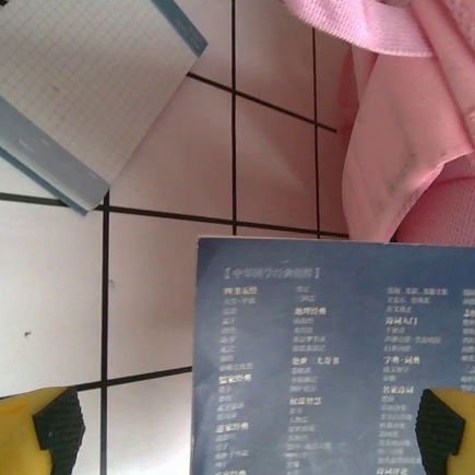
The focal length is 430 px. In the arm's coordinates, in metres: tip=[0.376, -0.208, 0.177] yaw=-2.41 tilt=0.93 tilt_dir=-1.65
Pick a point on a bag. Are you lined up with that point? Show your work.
Bag: at (471, 139)
Where the gripper would land if lowered vertically: (11, 350)
Offset right in the image ≈ 0.098 m
Offset up in the image ≈ 0.084 m
Image right, in the arm's axes = (cos(yaw), sin(yaw)) = (cos(-2.41), sin(-2.41)) = (-0.744, -0.668)
Image up, in the arm's axes = (-sin(yaw), cos(yaw)) = (0.668, -0.744)
Move = offset right * image right + offset up * image up = 0.098 * (-0.744, -0.668) + 0.084 * (0.668, -0.744) = (-0.017, -0.128) m
New position = tip + move = (0.376, -0.208) + (-0.017, -0.128) = (0.359, -0.336) m
Length of the move = sqrt((-0.017)^2 + (-0.128)^2) = 0.129 m
Lined up (within 0.02 m)? 0.129 >= 0.02, so no
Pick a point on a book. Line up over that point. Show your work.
Book: at (323, 339)
Where the gripper would land if lowered vertically: (11, 350)
Offset right in the image ≈ 0.055 m
Offset up in the image ≈ 0.011 m
Image right, in the arm's axes = (cos(yaw), sin(yaw)) = (cos(-2.41), sin(-2.41)) = (-0.744, -0.668)
Image up, in the arm's axes = (-sin(yaw), cos(yaw)) = (0.668, -0.744)
Move = offset right * image right + offset up * image up = 0.055 * (-0.744, -0.668) + 0.011 * (0.668, -0.744) = (-0.034, -0.045) m
New position = tip + move = (0.376, -0.208) + (-0.034, -0.045) = (0.342, -0.253) m
Length of the move = sqrt((-0.034)^2 + (-0.045)^2) = 0.056 m
Lined up before moving (within 0.02 m)? 0.056 >= 0.02, so no
